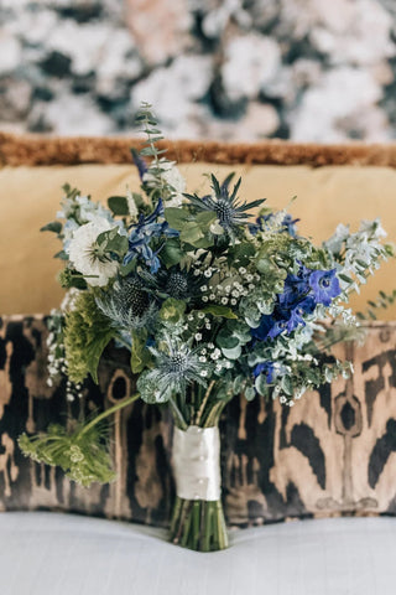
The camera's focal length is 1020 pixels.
A grasp on the white ribbon wrap requires a jaw opening of about 4.8 cm.
Edge to edge, the white filler flower seen at 90,253 spans 5.8 cm.
Along its longest axis, the white ribbon wrap measures 7.6 cm.
